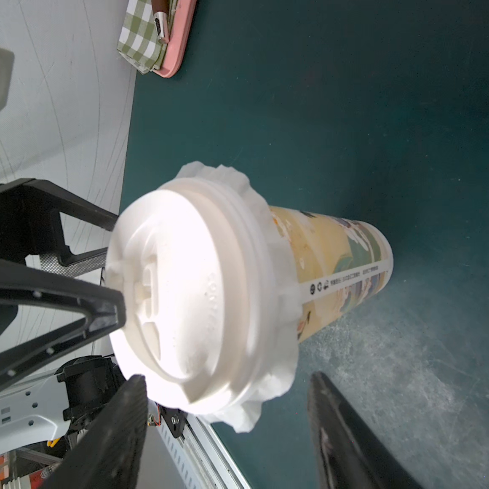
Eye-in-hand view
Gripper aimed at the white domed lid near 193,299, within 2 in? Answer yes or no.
yes
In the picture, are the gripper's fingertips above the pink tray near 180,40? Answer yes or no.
No.
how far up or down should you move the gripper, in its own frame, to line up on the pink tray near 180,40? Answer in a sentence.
On the wrist cam picture, the pink tray near 180,40 is away from where the fingers aim, vertically, by 5.4 in up.
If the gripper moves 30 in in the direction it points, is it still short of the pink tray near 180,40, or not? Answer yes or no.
no
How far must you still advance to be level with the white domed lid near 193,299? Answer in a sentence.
The gripper's remaining advance to be level with the white domed lid near 193,299 is 0.8 in.
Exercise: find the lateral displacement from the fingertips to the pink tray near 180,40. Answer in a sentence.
The sideways correction needed to align the end effector with the pink tray near 180,40 is 2.2 in left.
